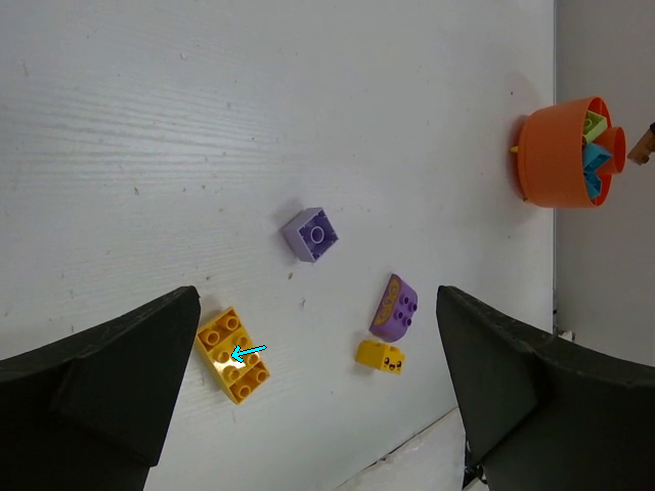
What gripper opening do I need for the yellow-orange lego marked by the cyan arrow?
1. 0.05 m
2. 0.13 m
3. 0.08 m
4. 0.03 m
4
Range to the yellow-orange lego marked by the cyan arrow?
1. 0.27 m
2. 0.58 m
1
